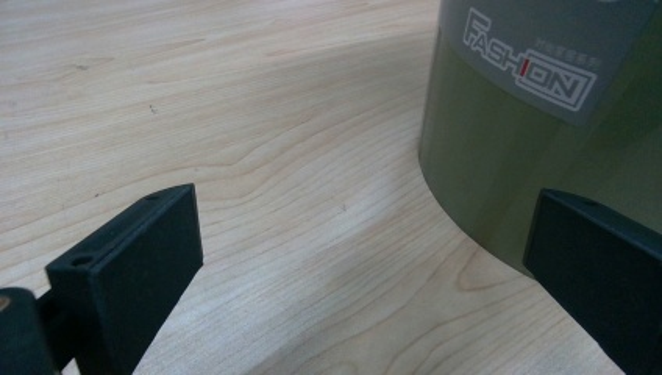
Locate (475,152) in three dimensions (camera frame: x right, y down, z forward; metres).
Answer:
(0.056, -0.014, 0.132)

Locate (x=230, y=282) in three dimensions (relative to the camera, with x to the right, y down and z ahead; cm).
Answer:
(-4.1, 3.9, 13.9)

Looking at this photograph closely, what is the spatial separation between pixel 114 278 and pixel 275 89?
19.8 cm

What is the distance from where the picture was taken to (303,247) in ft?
0.494

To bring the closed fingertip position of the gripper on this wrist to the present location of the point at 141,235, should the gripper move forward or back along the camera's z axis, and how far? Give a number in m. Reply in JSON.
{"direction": "back", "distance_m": 0.048}

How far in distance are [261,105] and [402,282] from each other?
0.146 metres

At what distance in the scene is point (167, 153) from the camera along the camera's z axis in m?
0.189

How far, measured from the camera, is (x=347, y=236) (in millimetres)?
156

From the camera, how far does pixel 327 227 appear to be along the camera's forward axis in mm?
158

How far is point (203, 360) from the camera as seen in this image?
0.119m

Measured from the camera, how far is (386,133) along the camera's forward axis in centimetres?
20.7

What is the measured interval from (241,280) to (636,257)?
0.406 ft

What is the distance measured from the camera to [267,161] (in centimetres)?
18.8

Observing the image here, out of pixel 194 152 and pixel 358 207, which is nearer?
pixel 358 207

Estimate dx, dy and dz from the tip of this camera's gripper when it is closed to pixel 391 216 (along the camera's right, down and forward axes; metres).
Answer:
(0.019, 0.006, 0.051)

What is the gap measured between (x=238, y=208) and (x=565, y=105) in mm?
136

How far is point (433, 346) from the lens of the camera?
124 mm

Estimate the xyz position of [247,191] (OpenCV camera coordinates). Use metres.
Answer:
(-0.043, 0.002, 0.173)

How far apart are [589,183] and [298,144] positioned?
0.454 feet

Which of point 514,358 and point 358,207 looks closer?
point 514,358

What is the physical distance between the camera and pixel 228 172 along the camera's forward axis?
7.11 inches

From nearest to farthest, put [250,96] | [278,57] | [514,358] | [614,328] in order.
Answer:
[614,328] < [514,358] < [250,96] < [278,57]

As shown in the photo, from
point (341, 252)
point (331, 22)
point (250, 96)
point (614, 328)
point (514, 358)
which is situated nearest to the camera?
point (614, 328)

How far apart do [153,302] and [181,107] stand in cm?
18.0

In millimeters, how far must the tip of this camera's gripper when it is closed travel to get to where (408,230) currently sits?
54

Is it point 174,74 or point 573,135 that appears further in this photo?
point 174,74

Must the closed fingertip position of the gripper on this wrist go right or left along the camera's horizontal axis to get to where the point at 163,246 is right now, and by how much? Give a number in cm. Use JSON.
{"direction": "left", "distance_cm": 4.6}
